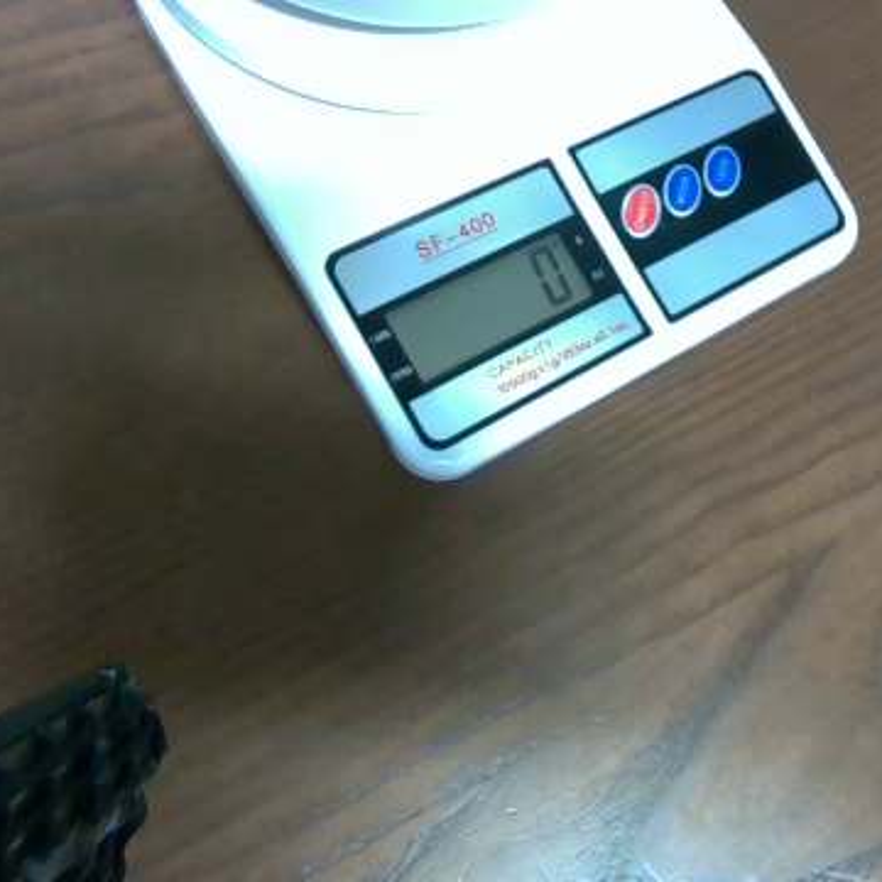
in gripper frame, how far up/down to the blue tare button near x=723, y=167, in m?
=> You'd move 0.043 m up.
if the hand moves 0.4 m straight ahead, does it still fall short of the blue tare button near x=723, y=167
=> No
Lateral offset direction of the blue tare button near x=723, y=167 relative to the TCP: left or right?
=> Right for the blue tare button near x=723, y=167.
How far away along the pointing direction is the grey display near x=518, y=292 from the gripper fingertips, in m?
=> It's 0.130 m.
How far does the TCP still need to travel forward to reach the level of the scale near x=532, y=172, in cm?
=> 15.1 cm from the fingertips.
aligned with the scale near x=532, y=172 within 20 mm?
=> No
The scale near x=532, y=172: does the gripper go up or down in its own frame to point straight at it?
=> Move the gripper up.
